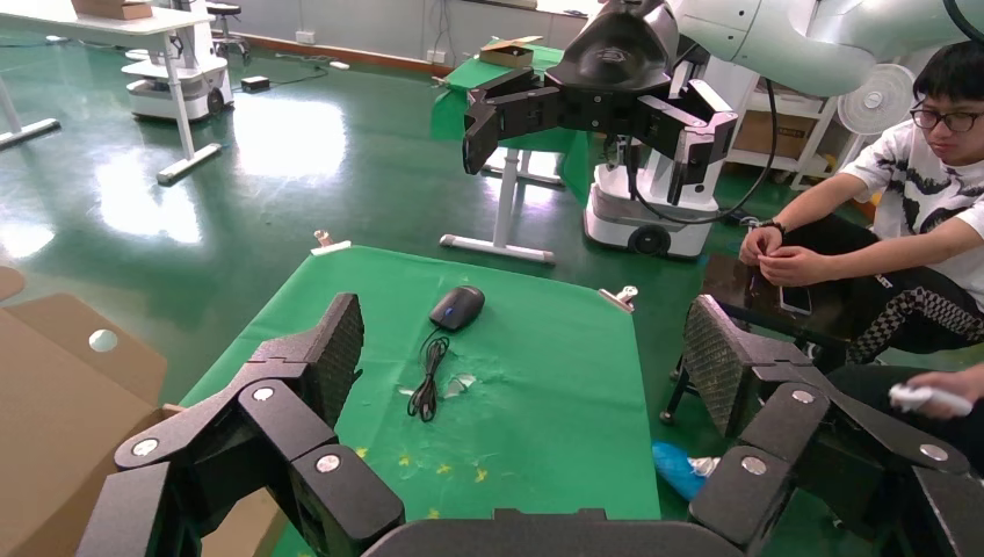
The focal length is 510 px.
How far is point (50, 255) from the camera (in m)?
1.959
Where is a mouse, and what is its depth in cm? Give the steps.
Pixel: (457, 309)
Edge pixels: (445, 295), (471, 321)
Apparent size = √((471 - 445)² + (321 - 295)²) = 37 px
True size ≈ 6.1 cm
Depth = focal length · true size / apparent size = 510 · 6.1 / 37 = 84.1 cm
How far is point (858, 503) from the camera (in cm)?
9.8
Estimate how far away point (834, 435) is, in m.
0.102
